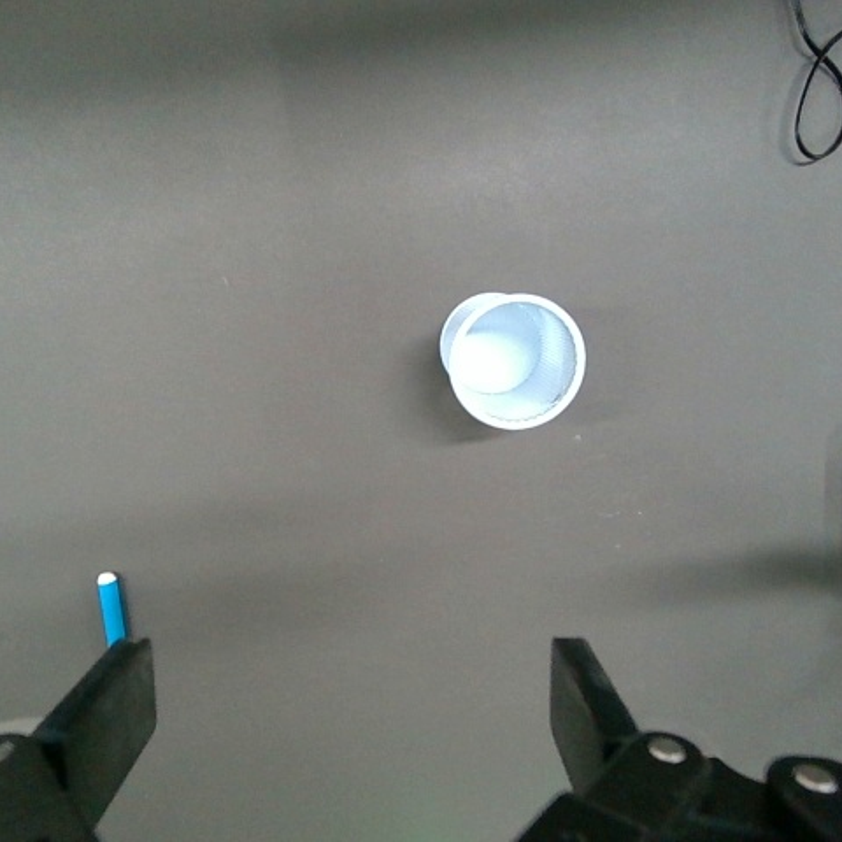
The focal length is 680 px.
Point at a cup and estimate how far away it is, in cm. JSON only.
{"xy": [513, 349], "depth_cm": 53.2}
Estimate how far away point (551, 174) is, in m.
0.515
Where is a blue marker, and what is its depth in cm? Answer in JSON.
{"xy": [107, 579], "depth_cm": 57.4}
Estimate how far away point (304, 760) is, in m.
0.618
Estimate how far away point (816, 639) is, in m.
0.594
